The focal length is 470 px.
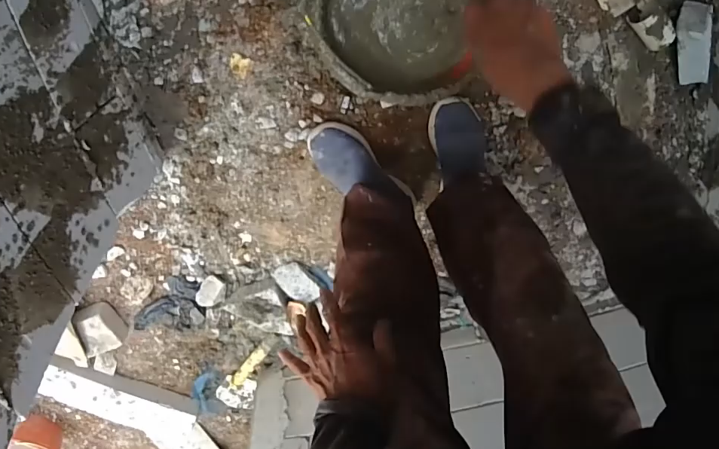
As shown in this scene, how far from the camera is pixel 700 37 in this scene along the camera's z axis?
64.0cm

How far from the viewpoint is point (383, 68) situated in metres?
0.73

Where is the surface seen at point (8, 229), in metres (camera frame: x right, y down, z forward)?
(-0.441, -0.007, 0.462)

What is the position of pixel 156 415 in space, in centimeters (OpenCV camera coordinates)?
(-66.6, 61.7, 132.4)

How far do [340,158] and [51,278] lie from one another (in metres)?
0.57

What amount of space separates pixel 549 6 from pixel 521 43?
0.54 metres

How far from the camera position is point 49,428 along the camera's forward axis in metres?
1.40

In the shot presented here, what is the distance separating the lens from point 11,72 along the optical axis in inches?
19.63

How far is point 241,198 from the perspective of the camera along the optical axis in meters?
1.03

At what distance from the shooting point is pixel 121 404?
127.5 centimetres

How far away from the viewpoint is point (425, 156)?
97.1 centimetres

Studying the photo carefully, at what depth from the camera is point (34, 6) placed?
54.9 cm

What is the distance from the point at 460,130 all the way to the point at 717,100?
668 mm

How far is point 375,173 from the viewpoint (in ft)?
2.99

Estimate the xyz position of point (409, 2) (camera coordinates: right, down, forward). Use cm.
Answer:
(8.2, -35.2, 66.8)
